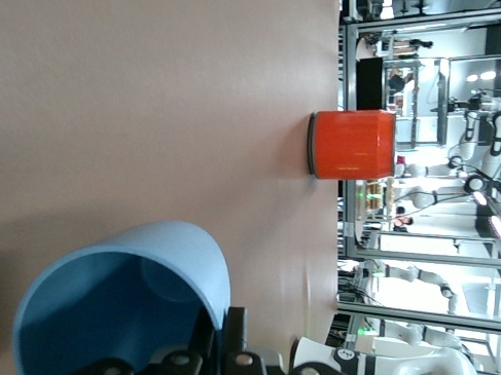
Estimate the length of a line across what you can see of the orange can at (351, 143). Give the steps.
Actual span ≈ 17.1 cm
Opposite edges: (351, 111), (351, 179)
Span in pixels = 179 − 111 = 68 px
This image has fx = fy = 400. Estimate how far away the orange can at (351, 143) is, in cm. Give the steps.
Depth = focal length × actual span ÷ span in pixels = 400 × 17.1 ÷ 68 = 100.6 cm
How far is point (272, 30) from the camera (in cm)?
72.1
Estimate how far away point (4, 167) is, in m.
0.235
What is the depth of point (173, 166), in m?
0.414
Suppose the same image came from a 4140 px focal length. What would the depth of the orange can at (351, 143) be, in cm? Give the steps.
Depth = focal length × actual span ÷ span in pixels = 4140 × 17.1 ÷ 68 = 1041.1 cm
